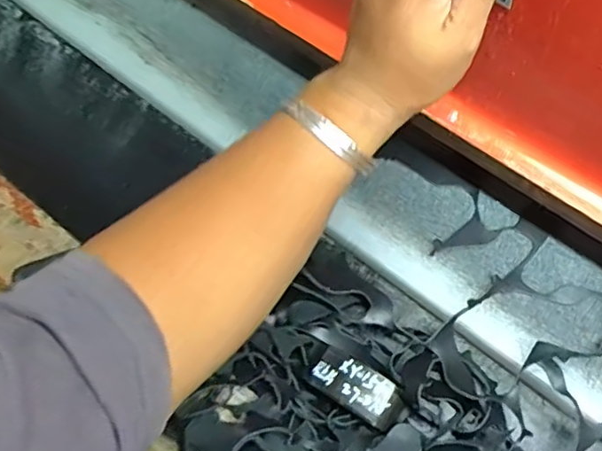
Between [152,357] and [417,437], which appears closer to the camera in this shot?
[152,357]

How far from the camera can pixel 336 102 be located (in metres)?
0.326

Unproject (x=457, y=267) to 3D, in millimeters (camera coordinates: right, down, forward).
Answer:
(133, 35, 475)

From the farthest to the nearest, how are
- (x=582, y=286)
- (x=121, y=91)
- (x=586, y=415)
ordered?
(x=121, y=91)
(x=582, y=286)
(x=586, y=415)

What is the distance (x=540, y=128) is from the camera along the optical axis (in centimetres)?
40.8

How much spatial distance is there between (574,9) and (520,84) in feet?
0.286

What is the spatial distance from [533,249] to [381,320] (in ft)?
0.467

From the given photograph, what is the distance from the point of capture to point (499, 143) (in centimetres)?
43.7

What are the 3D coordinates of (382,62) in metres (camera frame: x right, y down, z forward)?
(0.044, -0.086, 0.301)

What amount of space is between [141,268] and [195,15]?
393 millimetres

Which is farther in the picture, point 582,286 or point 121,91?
point 121,91

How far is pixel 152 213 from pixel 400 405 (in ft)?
0.787

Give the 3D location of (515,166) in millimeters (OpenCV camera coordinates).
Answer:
(170, -47, 434)

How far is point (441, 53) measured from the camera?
0.291 meters

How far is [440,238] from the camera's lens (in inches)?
19.17

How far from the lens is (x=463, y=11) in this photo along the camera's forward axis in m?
0.284

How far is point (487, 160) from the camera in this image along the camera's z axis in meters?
0.450

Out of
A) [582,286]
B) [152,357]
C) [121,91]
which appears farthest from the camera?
[121,91]

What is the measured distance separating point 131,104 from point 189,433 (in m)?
0.329

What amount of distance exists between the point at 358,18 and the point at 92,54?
1.375 ft

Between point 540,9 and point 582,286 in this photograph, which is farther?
point 582,286

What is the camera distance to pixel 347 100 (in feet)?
1.054

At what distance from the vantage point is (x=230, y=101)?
58.1 centimetres
